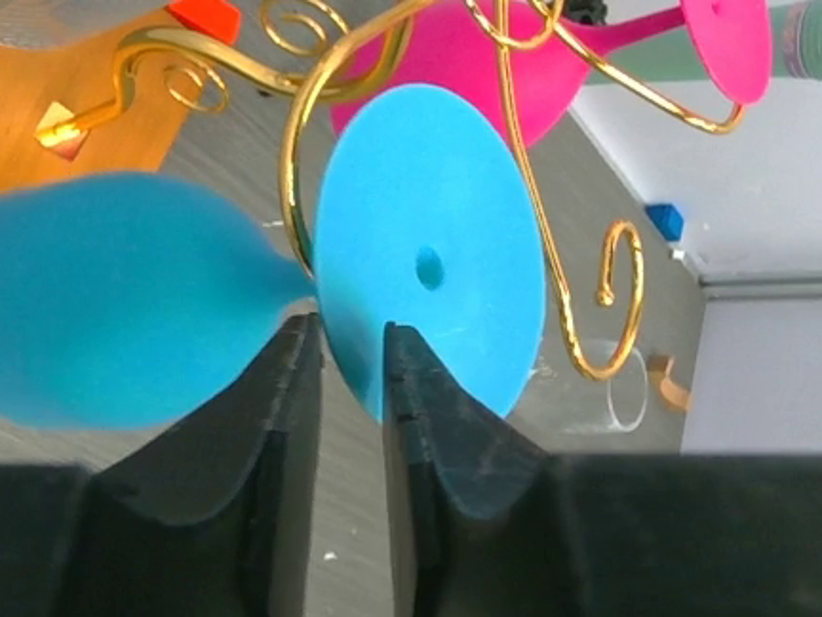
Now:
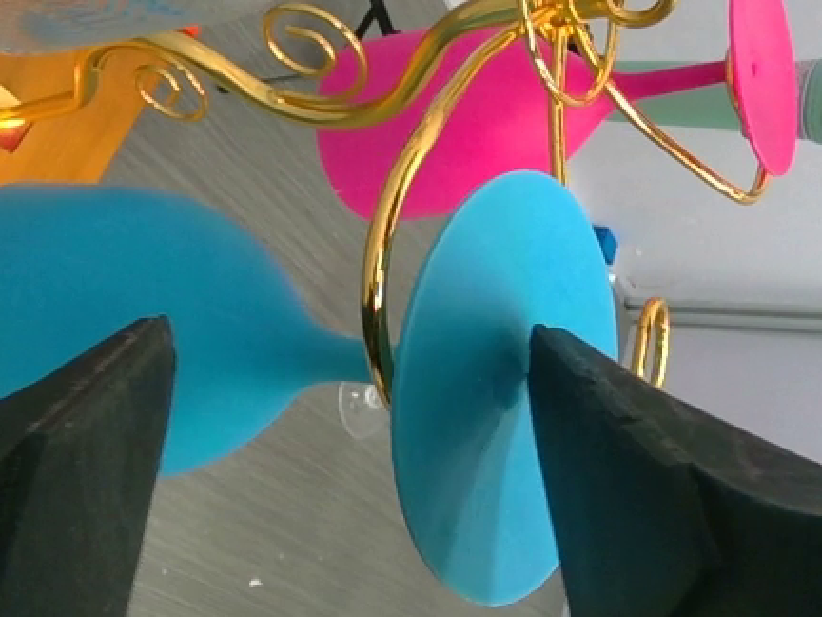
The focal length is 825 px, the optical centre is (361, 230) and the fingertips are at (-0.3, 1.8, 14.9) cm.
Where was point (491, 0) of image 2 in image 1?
out of view
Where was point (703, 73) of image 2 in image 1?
[666, 18]
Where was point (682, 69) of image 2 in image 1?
[647, 17]
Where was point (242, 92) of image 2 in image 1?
[256, 81]
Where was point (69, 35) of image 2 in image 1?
[68, 28]
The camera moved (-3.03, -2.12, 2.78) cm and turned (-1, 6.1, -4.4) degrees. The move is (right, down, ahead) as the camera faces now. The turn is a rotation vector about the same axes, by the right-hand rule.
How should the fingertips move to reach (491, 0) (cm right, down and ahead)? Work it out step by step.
In image 1: out of view, so can't triangulate
Estimated depth ≈ 22.0 cm
Right of the camera = (x - centre x) × depth / focal length = (491 - 361) × 22.0 / 825 = 3.5 cm
Down from the camera = (y - centre y) × depth / focal length = (0 - 230) × 22.0 / 825 = -6.1 cm
From the fingertips = (right, down, depth) - fingertips = (3.5, -6.1, 22.0) - (-0.3, 1.8, 14.9) = (3.8, -7.9, 7.1) cm
Would the fingertips close on that exact spot? no
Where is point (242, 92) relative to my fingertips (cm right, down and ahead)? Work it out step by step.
In image 1: (256, 81)
Lens distortion: small
With the camera's turn undone = (256, 81) rotated by (1, -6.1, 4.4) degrees = (177, 52)
Shift in x = 177 - 242 = -65 px
Pixels from centre = 177 - 361 = -184 px
Depth = (focal length × move right - pixels from centre × move ahead) / shift = (825 × (-3.03) - (-184) × 2.78) / (-65) = (-2499.75 - (-511.52)) / (-65) = -1988.23 / (-65) = 30.6 cm
Right of the camera = (x - centre x) × depth / focal length = (242 - 361) × 30.6 / 825 = -4.4 cm
Down from the camera = (y - centre y) × depth / focal length = (92 - 230) × 30.6 / 825 = -5.1 cm
From the fingertips = (right, down, depth) - fingertips = (-4.4, -5.1, 30.6) - (-0.3, 1.8, 14.9) = (-4.1, -6.9, 15.7) cm
Would the fingertips close on that exact spot? no
